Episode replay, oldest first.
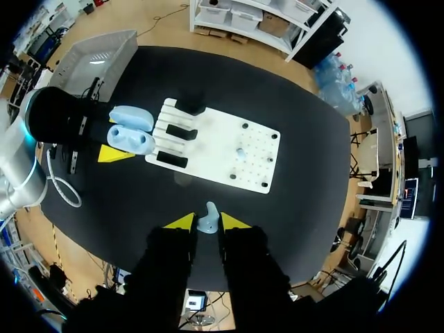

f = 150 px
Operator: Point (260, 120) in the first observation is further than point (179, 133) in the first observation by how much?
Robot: 5.1 centimeters
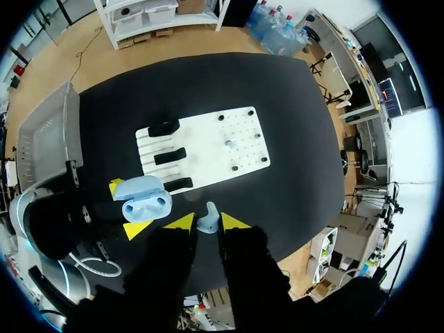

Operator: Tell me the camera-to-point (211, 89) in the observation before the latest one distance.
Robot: 33.5 centimeters
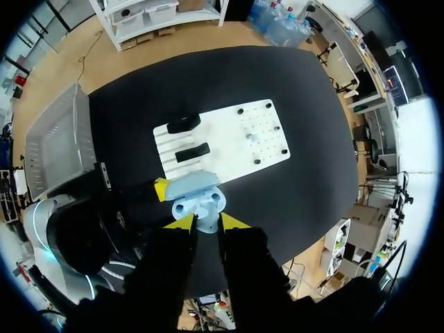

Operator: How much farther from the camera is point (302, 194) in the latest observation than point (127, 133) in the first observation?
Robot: 22.2 centimeters
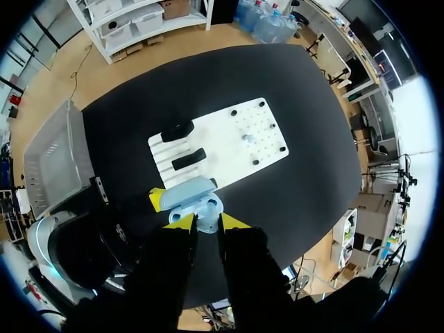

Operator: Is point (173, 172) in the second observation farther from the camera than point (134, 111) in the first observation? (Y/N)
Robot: Y
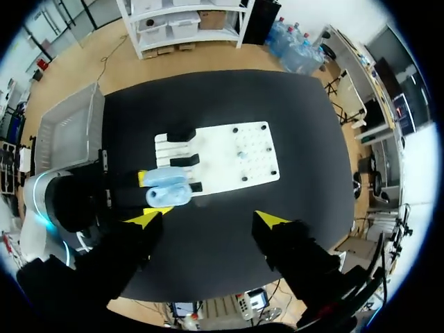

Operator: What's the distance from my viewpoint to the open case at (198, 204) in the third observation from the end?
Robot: 12.4 centimeters
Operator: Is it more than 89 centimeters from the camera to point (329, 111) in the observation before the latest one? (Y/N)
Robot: N
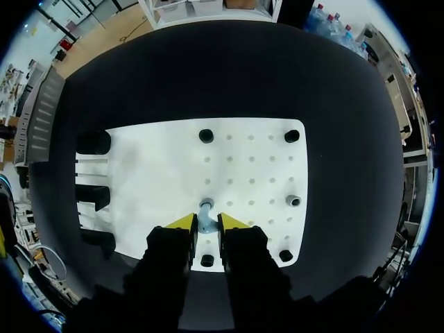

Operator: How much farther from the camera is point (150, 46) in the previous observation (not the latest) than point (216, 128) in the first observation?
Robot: 75.4 centimeters
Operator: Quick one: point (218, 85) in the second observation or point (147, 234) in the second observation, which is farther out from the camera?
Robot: Point (218, 85) in the second observation
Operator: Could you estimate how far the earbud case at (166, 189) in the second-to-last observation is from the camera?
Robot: 14.9 centimeters
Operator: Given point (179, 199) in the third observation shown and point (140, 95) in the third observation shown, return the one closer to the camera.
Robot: Point (179, 199) in the third observation shown
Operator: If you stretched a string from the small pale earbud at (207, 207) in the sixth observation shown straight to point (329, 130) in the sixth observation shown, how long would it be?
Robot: 15.9 centimeters
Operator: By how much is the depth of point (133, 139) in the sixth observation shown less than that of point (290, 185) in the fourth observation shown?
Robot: 19.1 centimeters
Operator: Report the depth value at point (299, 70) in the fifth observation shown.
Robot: 123.3 centimeters
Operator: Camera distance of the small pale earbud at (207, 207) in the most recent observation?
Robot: 11.6 centimeters
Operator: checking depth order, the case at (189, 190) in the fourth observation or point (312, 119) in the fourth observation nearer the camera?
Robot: The case at (189, 190) in the fourth observation
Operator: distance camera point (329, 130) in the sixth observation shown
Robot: 12.8 centimeters
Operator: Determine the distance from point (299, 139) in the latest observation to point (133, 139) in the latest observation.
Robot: 17.1 centimeters
